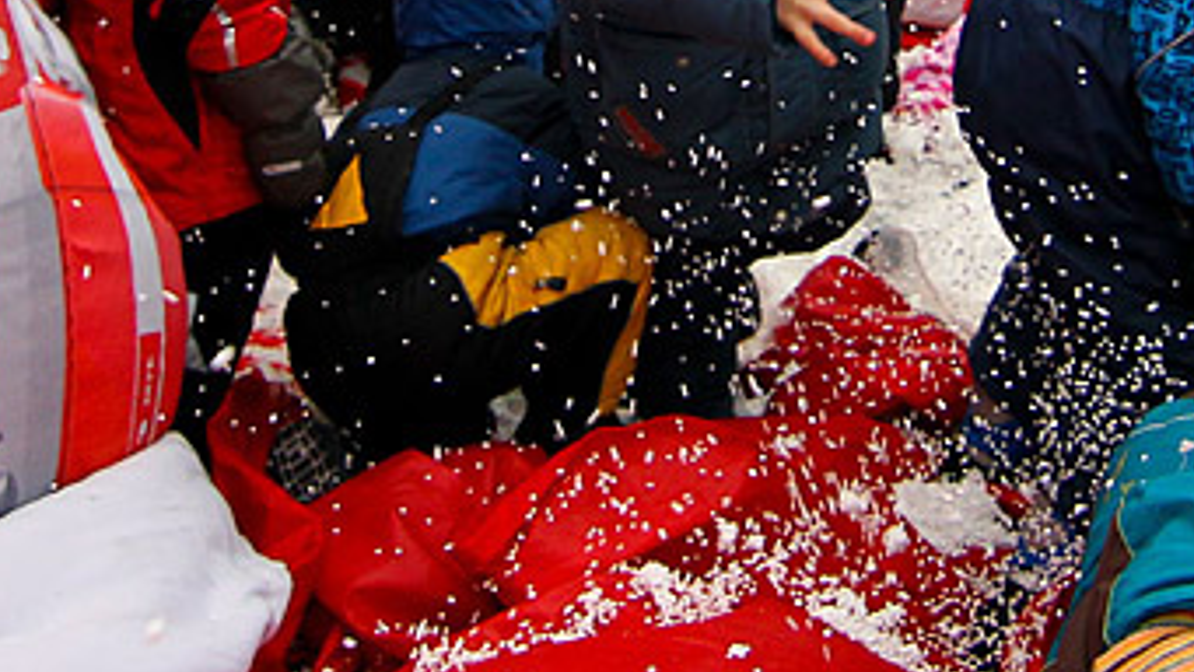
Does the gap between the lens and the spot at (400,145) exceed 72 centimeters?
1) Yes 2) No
1) Yes
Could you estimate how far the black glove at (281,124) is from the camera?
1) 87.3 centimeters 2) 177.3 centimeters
2) 177.3 centimeters
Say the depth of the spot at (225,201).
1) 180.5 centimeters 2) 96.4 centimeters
1) 180.5 centimeters
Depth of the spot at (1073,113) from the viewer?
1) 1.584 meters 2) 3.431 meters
1) 1.584 meters
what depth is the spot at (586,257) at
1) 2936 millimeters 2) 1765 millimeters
2) 1765 millimeters
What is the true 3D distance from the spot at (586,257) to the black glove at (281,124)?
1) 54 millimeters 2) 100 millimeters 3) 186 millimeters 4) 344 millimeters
4) 344 millimeters
